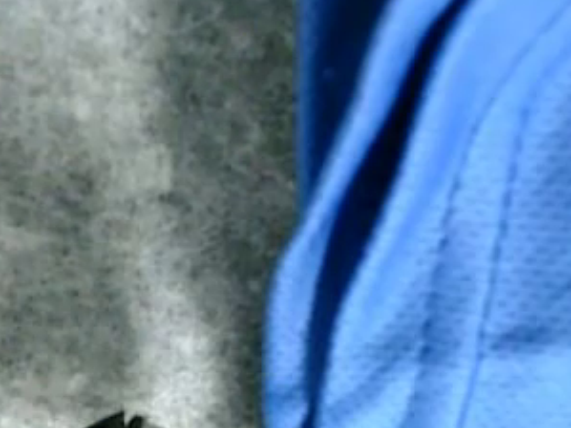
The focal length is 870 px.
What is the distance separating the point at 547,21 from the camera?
0.123 metres

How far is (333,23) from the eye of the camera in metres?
0.117

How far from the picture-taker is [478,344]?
0.419ft

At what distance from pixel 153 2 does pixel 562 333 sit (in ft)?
0.241

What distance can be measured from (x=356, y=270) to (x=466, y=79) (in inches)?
1.13

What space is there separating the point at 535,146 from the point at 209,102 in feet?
0.149

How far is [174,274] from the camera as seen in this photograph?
0.398 feet

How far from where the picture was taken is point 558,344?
0.131 metres

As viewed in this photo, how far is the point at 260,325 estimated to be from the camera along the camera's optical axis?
0.412 feet

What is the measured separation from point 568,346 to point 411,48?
0.048 meters

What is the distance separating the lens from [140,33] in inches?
4.45

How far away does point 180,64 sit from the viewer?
0.377 ft

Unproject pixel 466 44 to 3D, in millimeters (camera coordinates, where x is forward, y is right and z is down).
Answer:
(120, 23, -21)

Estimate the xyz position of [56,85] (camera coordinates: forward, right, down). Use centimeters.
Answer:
(11.3, -3.0, -1.7)

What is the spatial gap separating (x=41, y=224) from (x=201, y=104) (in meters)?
0.027

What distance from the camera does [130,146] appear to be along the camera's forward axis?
0.382 ft

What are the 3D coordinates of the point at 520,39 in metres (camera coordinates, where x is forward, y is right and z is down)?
(0.122, 0.030, -0.022)
